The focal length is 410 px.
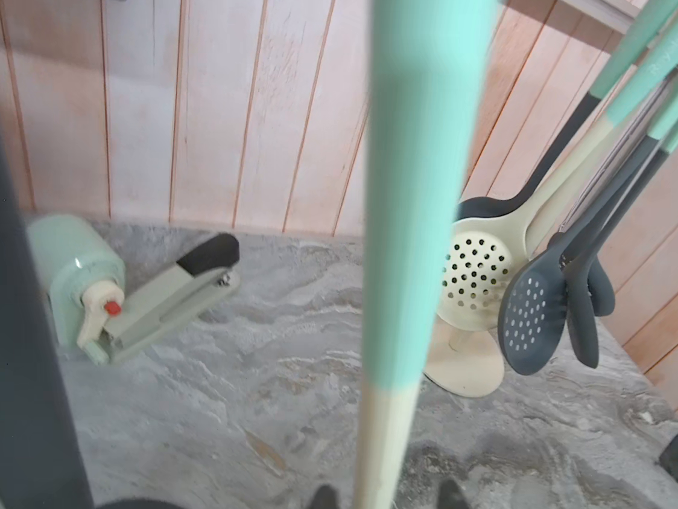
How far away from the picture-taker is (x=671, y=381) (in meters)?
0.59

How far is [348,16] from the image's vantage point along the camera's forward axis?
0.45m

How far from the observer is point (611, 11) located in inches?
18.68

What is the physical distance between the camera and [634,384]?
1.787ft

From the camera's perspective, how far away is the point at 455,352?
483mm

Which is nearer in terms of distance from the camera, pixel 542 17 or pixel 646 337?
pixel 542 17

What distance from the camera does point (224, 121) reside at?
48.7 cm

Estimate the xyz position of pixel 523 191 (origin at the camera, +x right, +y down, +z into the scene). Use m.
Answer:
(0.178, -0.056, 0.371)

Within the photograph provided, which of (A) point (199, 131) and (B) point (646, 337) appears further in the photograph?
(B) point (646, 337)

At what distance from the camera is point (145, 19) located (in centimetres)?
41.3

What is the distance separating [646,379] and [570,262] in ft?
1.21

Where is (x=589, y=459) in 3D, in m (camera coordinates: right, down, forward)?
(0.288, 0.221, 0.425)

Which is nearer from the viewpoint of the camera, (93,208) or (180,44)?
(180,44)

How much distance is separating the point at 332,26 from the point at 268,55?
0.247 feet

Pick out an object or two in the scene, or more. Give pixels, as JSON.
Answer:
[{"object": "cream shaft", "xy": [379, 451]}]

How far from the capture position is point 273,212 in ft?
1.88

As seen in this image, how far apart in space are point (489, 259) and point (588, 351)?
0.399 feet

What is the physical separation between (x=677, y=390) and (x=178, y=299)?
72.6 centimetres
